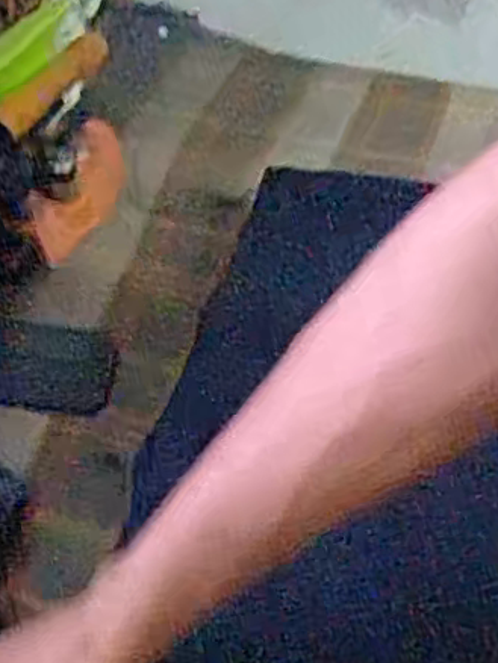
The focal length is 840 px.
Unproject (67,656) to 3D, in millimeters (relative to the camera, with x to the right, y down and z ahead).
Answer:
(-79, 141, 348)

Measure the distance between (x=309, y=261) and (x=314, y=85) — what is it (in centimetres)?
29.5

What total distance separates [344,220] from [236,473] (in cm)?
42.0

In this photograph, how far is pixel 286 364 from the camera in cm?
35.1

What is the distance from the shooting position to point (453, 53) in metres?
1.044

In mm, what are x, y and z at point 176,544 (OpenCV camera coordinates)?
(-30, 89, 344)

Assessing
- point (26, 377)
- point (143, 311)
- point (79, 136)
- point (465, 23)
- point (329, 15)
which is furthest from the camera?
point (329, 15)

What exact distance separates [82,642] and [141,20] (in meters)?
0.742

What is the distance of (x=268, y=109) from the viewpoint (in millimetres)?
918

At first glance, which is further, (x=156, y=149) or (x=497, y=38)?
(x=497, y=38)

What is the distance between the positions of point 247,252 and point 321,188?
0.080 metres

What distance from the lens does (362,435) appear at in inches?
13.05

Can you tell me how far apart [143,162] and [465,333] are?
1.999ft

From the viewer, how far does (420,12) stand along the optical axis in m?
0.992

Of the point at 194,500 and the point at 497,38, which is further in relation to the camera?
the point at 497,38

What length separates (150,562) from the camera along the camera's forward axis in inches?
13.65

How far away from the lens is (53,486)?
1.804 feet

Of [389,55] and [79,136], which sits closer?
[79,136]

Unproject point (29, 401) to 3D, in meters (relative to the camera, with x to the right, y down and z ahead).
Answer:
(-0.166, 0.053, 0.626)

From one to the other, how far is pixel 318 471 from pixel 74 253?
0.439 meters

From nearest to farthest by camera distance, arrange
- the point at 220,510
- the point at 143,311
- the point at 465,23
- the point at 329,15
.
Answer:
the point at 220,510, the point at 143,311, the point at 465,23, the point at 329,15

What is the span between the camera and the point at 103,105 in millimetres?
849

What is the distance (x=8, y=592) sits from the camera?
18.87 inches
